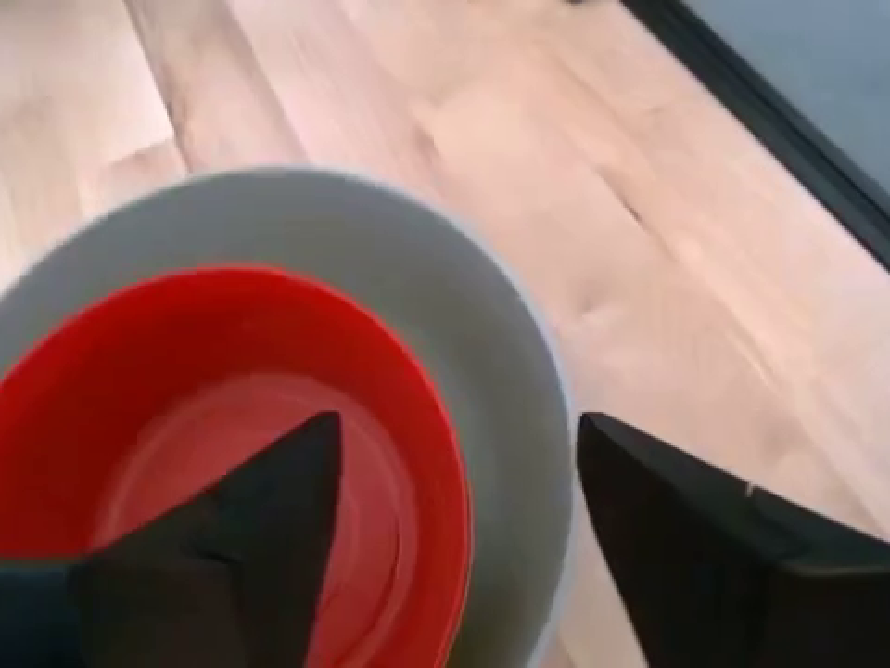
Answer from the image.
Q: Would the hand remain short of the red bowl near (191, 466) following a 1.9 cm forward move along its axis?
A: yep
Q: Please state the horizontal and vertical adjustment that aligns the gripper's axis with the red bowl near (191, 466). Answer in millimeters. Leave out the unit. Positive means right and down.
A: -69, 32
